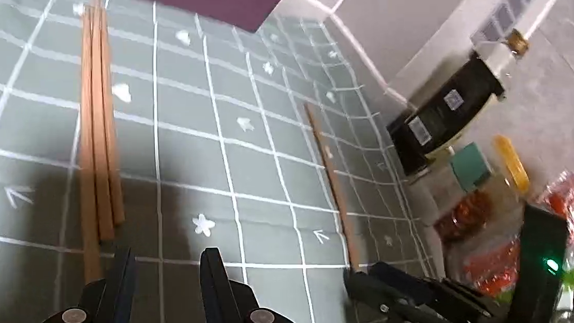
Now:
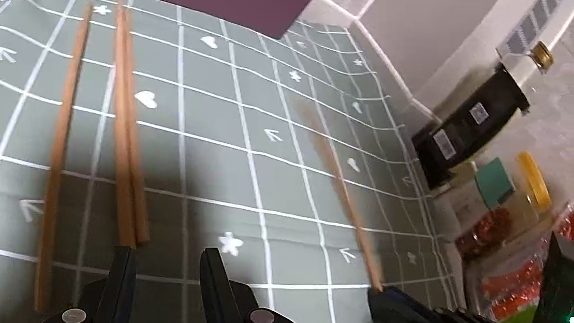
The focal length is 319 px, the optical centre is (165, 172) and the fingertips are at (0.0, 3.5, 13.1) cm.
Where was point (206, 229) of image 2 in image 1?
[181, 212]
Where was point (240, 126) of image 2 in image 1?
[213, 117]
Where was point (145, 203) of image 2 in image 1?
[121, 188]
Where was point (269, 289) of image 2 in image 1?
[243, 268]
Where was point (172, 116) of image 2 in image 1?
[147, 109]
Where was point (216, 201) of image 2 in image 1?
[189, 186]
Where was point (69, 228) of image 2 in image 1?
[51, 213]
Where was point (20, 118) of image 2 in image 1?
[4, 113]
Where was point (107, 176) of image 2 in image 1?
[86, 164]
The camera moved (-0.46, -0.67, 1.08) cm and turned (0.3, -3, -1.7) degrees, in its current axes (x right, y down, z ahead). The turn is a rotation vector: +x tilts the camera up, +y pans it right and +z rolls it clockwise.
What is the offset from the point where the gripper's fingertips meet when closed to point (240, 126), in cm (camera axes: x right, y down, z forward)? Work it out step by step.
Same point in image 1: (213, 117)
Lens distortion: small
With the camera's turn undone = (213, 117) rotated by (-0.3, 3, 1.7) degrees = (232, 120)
Parallax in x = 232 - 240 = -8 px, too small to triangulate
Depth ~ 22.6 cm
Right of the camera ~ 5.5 cm
Down from the camera ~ -3.4 cm
Offset = (right, down, depth) - fingertips = (5.5, -3.4, 22.6) - (0.0, 3.5, 13.1) = (5.5, -6.9, 9.5) cm
Would the fingertips close on that exact spot? no
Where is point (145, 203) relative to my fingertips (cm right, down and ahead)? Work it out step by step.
Same point in image 1: (121, 188)
Lens distortion: small
With the camera's turn undone = (121, 188) rotated by (-0.3, 3, 1.7) degrees = (137, 189)
Parallax in y = 189 - 203 = -14 px
Pixels from centre = 189 - 172 = 17 px
Depth = (focal length * move down - pixels from centre * move ahead) / parallax = (319 * (-0.67) - 17 * 1.08) / (-14) = (-213.73 - 18.36) / (-14) = -232.09 / (-14) = 16.6 cm
Right of the camera = (x - centre x) * depth / focal length = (145 - 165) * 16.6 / 319 = -1.0 cm
Down from the camera = (y - centre y) * depth / focal length = (203 - 172) * 16.6 / 319 = 1.6 cm
Offset = (right, down, depth) - fingertips = (-1.0, 1.6, 16.6) - (0.0, 3.5, 13.1) = (-1.0, -1.9, 3.5) cm
Would the fingertips close on that exact spot? no
